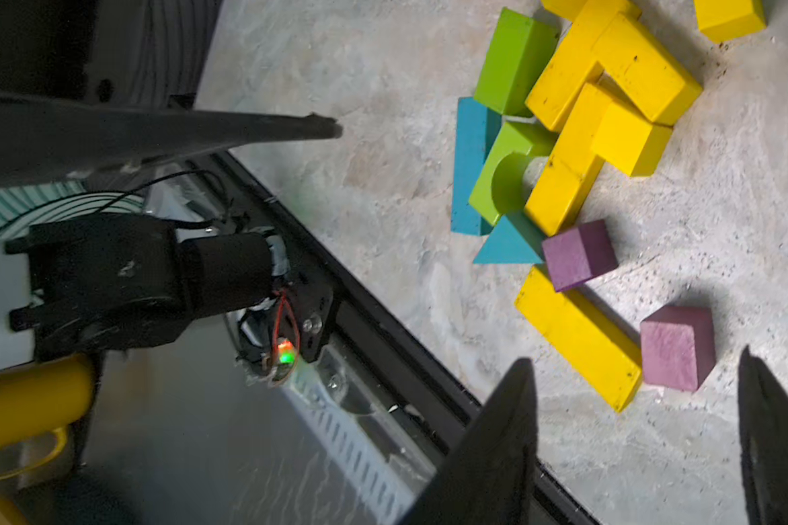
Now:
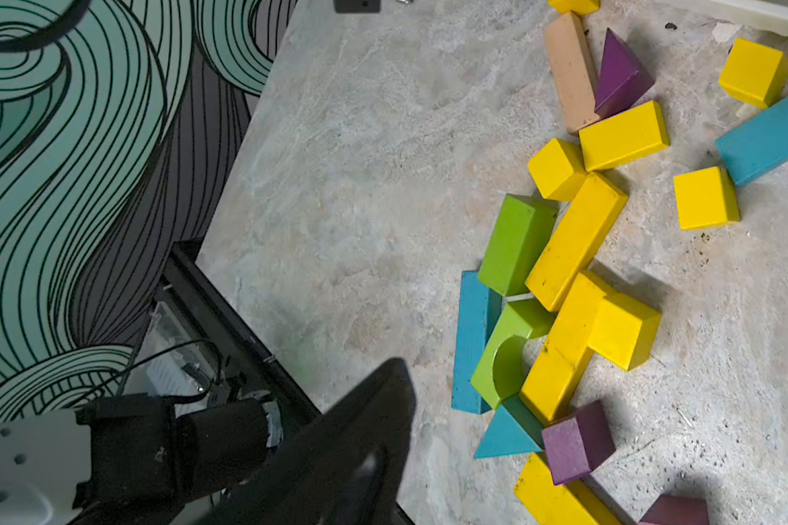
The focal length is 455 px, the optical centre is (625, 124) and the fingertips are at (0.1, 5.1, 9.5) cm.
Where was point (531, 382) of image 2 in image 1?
[533, 201]
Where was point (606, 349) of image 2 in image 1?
[613, 153]
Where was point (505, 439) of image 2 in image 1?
[505, 248]
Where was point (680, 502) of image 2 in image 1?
[684, 310]
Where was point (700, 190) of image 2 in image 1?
out of view
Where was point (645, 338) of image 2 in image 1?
[653, 145]
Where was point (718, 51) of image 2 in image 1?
out of view
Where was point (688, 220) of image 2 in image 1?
[706, 19]
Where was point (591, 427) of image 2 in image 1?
[593, 240]
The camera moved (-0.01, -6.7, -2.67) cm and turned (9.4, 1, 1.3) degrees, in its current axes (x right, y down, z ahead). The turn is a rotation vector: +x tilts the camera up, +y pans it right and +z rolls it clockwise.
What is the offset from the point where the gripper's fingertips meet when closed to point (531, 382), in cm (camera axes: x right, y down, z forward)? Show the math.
In image 1: (533, 201)
Lens distortion: small, but non-square pixels can throw off triangulation
Estimated depth ≈ 30.2 cm
Right of the camera ≈ -6.3 cm
Down from the camera ≈ 16.0 cm
From the fingertips = (right, down, depth) − fingertips = (-6.3, 16.0, 30.2) − (0.1, 5.1, 9.5) = (-6.4, 10.9, 20.7) cm
Is that point where the fingertips would close? no
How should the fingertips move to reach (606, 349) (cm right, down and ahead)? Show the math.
In image 1: (613, 153)
Lens distortion: small, but non-square pixels can throw off triangulation
Estimated depth ≈ 27.1 cm
Right of the camera ≈ -1.2 cm
Down from the camera ≈ 12.5 cm
From the fingertips = (right, down, depth) − fingertips = (-1.2, 12.5, 27.1) − (0.1, 5.1, 9.5) = (-1.3, 7.4, 17.6) cm
Is that point where the fingertips would close? no
